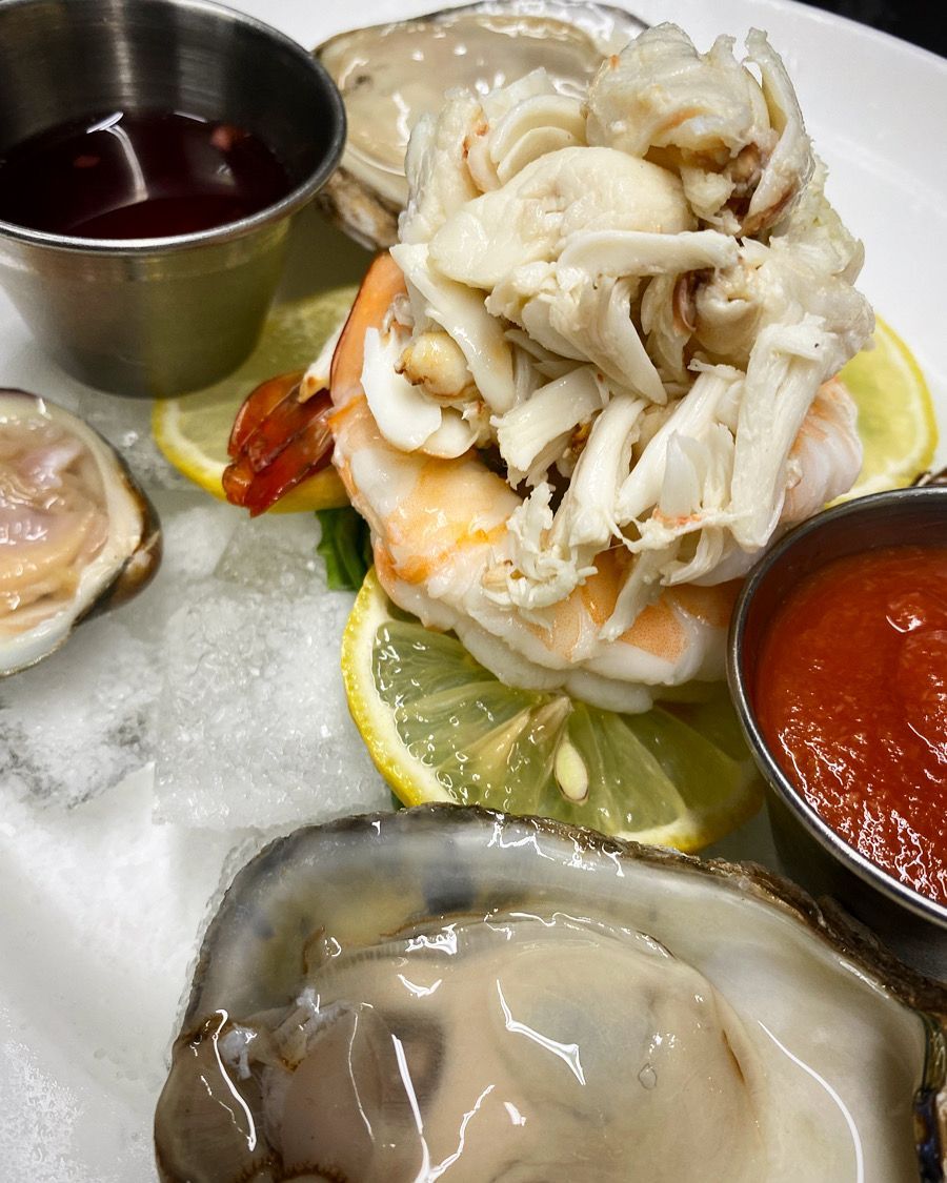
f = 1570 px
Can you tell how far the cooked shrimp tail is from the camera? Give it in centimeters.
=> 23.8 centimeters
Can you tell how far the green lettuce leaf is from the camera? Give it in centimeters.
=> 24.1 centimeters
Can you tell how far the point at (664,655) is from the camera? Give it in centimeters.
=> 20.4 centimeters
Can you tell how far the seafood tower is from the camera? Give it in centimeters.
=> 20.3 centimeters
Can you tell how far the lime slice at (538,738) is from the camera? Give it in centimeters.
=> 21.0 centimeters
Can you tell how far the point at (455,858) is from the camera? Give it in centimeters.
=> 17.8 centimeters
